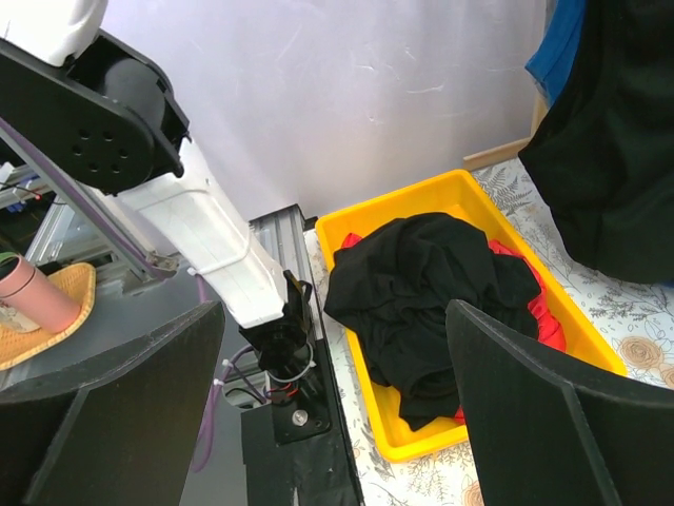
### Estimate the straight-line distance from the gripper tips to the red garment at <551, 332>.
388 mm

